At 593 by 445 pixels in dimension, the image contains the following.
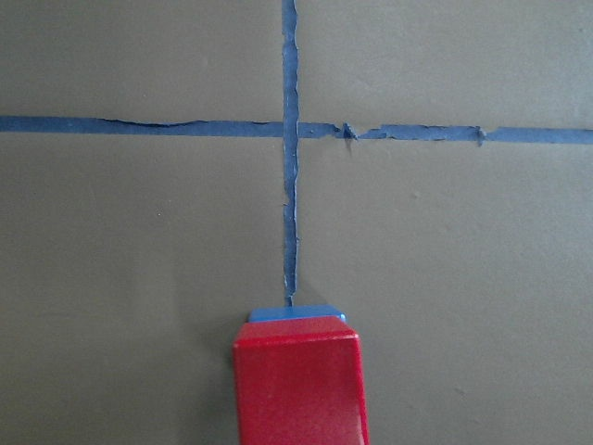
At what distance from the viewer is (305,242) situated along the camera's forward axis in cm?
28.6

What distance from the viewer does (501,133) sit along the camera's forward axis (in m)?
0.308

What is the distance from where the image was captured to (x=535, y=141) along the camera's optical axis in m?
0.310

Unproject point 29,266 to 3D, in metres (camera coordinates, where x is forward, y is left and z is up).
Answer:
(0.266, 0.166, -0.026)

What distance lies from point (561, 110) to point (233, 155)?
24.1 centimetres

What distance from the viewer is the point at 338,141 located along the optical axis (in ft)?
0.966

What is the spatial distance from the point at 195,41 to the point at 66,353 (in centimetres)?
21.7

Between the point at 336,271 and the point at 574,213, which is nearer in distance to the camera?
the point at 336,271

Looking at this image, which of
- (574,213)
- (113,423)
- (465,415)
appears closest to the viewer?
(113,423)

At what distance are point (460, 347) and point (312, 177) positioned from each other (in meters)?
0.152

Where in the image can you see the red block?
(298, 384)

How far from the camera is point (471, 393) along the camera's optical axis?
11.36 inches

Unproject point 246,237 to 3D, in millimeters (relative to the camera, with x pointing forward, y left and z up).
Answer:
(282, 33, -8)

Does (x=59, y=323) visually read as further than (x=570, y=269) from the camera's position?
No

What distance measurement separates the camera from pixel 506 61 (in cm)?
31.4

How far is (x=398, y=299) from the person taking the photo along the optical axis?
289 mm

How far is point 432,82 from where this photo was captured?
30.6 centimetres

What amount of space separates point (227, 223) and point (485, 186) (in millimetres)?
181
